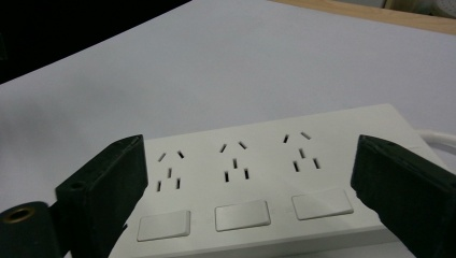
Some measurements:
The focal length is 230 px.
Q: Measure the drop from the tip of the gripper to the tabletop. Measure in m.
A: 0.064
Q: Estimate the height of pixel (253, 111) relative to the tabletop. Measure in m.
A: 0.000
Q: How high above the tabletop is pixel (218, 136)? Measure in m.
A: 0.024
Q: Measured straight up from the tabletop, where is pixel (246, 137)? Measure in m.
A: 0.025
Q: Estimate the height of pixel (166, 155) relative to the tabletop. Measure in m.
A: 0.024
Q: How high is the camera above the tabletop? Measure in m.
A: 0.151
